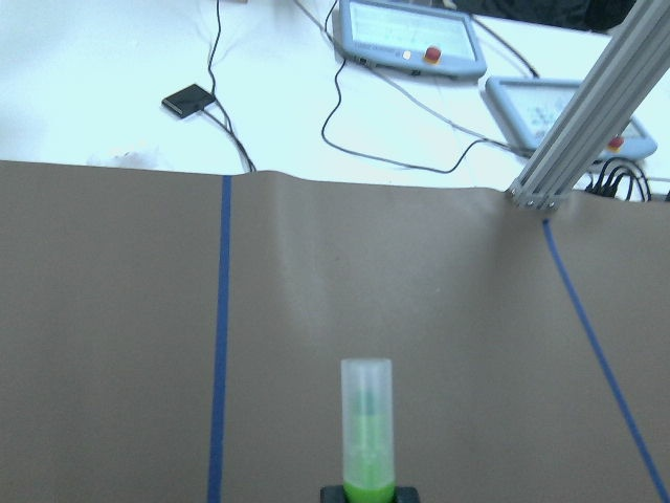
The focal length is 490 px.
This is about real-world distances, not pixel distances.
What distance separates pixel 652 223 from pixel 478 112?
400mm

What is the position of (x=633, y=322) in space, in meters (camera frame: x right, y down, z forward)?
(0.390, 0.089, 0.632)

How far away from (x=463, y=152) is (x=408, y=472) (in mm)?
622

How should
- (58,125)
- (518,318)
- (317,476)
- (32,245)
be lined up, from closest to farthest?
(317,476) → (32,245) → (518,318) → (58,125)

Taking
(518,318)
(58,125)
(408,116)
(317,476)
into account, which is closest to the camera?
(317,476)

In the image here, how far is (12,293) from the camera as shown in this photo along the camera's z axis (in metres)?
0.457

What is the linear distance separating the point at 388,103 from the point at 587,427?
0.659m

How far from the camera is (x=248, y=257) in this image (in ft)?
1.822

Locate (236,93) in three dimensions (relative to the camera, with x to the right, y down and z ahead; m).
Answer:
(-0.173, -0.279, 0.849)

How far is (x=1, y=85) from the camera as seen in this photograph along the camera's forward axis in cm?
76.2

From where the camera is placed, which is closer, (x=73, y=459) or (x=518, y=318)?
(x=73, y=459)

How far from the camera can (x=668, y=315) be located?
65.6 cm

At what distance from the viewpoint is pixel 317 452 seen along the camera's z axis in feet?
1.413

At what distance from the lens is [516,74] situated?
3.580 feet

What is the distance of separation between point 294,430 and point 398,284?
22.0cm

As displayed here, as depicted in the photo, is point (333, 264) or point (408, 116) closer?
point (333, 264)

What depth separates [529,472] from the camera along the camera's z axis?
1.537 ft

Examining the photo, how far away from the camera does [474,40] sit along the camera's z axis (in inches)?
42.54

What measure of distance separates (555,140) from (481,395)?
11.08 inches

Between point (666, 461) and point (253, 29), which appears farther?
point (253, 29)

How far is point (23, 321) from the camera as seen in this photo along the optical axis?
0.442 m

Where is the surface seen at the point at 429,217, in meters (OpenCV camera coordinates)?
(0.126, -0.048, 0.648)

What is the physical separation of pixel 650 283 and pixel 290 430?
560mm
